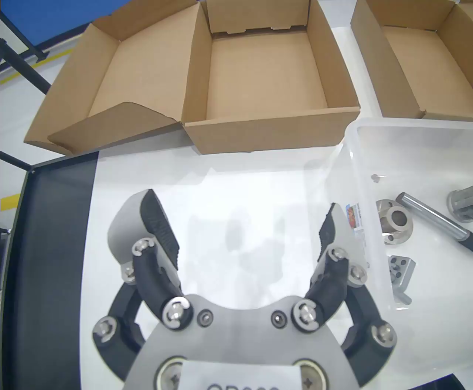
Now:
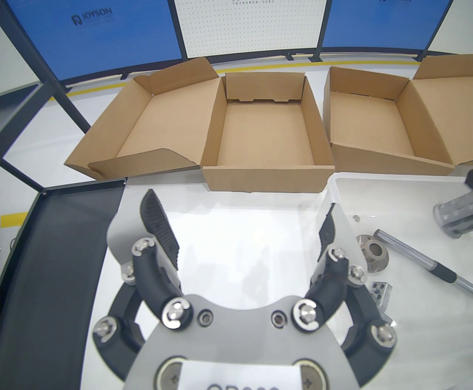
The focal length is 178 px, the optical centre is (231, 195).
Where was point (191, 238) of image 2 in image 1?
[181, 214]
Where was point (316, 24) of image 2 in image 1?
out of view
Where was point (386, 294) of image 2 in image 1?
[408, 271]
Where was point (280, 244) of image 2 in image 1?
[284, 215]
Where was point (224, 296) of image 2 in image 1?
[222, 277]
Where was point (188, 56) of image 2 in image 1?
out of view
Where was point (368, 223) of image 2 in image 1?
[390, 185]
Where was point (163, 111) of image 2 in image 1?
[132, 58]
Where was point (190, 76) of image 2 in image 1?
[162, 7]
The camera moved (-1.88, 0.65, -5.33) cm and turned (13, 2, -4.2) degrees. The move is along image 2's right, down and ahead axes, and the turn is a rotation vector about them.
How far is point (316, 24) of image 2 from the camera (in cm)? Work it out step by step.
Same point in image 1: out of view, so can't triangulate
Depth ~ 152.5 cm
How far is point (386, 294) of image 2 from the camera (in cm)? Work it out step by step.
Same point in image 1: (408, 271)
Lens distortion: too large to triangulate
Depth ~ 21.9 cm
